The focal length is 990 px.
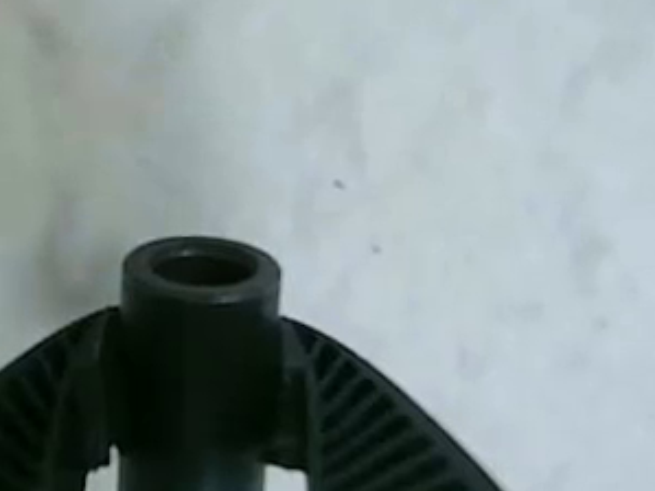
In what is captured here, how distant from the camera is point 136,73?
5.15 inches

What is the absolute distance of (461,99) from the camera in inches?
5.44

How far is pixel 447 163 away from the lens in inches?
5.54

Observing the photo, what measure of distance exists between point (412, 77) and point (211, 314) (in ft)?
0.156

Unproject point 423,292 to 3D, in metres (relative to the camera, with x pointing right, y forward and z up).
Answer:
(0.014, 0.146, -0.007)

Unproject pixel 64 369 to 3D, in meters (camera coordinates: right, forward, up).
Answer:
(-0.031, 0.116, -0.015)

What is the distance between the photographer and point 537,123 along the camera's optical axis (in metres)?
0.141

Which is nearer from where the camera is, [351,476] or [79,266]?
[351,476]

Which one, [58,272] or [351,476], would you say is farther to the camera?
[58,272]

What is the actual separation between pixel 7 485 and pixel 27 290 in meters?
0.048

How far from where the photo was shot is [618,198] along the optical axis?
0.479 feet

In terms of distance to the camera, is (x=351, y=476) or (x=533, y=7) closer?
(x=351, y=476)

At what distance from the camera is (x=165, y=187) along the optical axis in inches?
5.36

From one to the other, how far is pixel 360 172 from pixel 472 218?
18 millimetres

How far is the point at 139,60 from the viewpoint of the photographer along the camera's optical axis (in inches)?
5.13

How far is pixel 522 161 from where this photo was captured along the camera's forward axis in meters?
0.142

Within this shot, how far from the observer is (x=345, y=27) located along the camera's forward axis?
133 millimetres

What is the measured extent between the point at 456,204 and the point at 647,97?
0.030 m

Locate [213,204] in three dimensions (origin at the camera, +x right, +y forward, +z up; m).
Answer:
(-0.016, 0.138, 0.006)

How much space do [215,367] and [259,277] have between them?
12mm

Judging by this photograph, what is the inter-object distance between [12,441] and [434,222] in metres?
0.068
